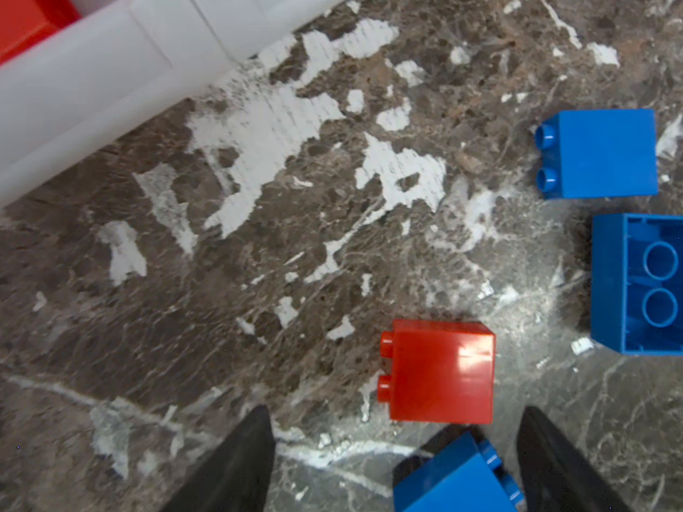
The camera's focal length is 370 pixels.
width of the small red lego seen at <436, 388> in scene:
1.5 inches
measured depth of the blue lego seen at <649, 250>:
5.3 inches
the small red lego seen at <436, 388> depth:
5.3 inches
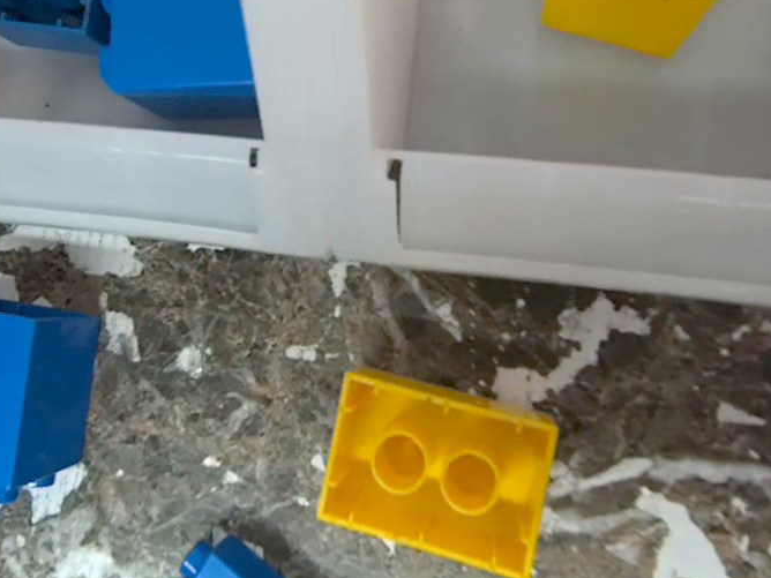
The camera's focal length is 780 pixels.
measured depth of the square yellow plastic brick seen at <442, 466>:
6.8 inches
